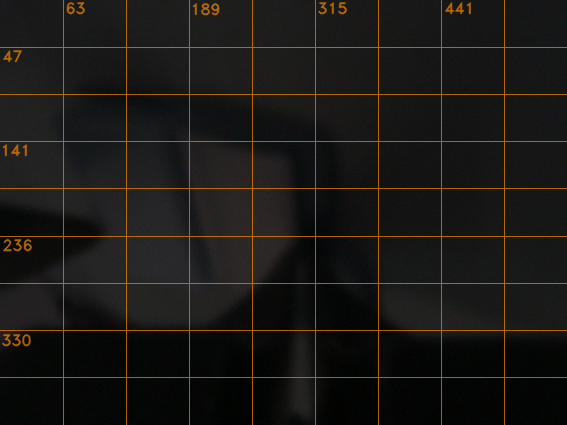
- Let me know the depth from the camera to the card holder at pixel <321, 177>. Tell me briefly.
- Maybe 129mm.
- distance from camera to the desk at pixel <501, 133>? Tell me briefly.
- Roughly 87mm from the viewpoint.
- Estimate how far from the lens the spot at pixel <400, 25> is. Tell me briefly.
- Depth: 91mm.
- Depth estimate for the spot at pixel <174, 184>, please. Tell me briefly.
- Roughly 173mm.
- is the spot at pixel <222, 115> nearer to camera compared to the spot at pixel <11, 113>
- Yes
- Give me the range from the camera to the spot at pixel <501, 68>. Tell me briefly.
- Approximately 81mm.
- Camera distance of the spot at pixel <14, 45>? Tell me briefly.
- Around 255mm.
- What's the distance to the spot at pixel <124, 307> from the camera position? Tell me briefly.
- 422mm from the camera.
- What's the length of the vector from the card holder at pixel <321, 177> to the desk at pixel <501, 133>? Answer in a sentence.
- I get 57mm.
